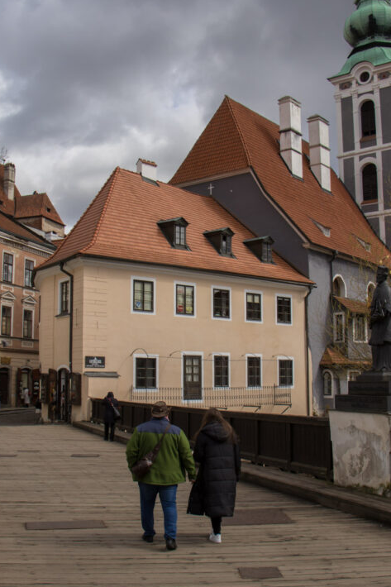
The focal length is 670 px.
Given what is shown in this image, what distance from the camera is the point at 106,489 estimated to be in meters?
10.7

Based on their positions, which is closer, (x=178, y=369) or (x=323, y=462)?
(x=323, y=462)

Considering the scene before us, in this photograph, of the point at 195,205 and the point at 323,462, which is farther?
the point at 195,205

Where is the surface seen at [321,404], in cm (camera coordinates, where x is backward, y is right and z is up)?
(-3294, 618, -547)

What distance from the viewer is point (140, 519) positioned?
817 centimetres

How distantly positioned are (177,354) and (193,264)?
3929mm

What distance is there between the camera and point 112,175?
30.1m

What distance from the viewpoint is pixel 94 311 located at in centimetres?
2542

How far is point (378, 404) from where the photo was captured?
9.26m

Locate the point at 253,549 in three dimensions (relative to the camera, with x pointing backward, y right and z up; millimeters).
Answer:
(-6959, 602, -2663)

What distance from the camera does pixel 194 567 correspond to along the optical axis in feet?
20.5

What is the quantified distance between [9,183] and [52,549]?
5477cm

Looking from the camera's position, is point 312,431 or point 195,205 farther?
point 195,205

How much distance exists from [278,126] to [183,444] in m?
37.8

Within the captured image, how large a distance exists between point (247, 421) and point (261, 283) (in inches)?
724

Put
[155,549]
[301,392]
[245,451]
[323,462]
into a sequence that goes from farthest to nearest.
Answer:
[301,392], [245,451], [323,462], [155,549]

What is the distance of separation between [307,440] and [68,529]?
4866 millimetres

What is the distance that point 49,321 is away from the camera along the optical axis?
28.2m

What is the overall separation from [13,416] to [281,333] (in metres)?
15.0

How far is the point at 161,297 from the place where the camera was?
1084 inches

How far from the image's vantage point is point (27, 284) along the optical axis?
45761 mm

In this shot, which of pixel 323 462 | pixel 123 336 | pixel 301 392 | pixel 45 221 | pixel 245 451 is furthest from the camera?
pixel 45 221

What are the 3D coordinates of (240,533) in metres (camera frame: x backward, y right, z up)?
(-7.67, 0.51, -2.76)
